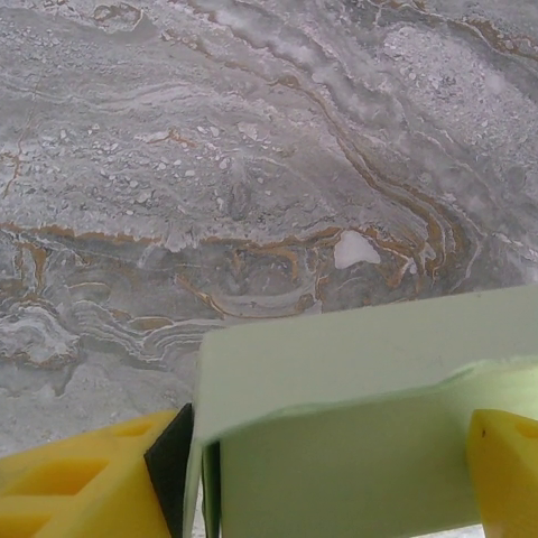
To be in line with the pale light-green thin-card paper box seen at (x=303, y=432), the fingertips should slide 0.5 cm left.
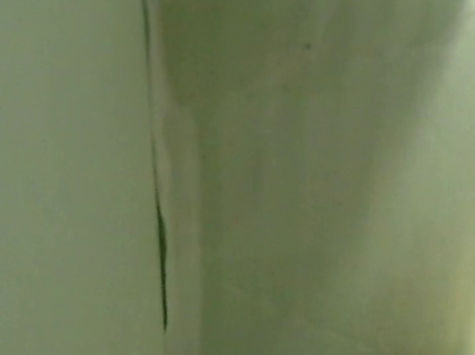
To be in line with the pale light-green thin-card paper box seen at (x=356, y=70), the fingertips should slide 0.3 cm right.
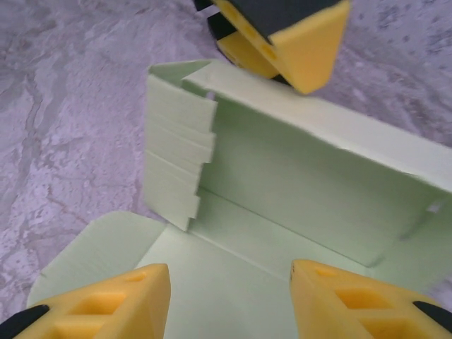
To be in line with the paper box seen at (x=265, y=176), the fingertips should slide 2.5 cm right.
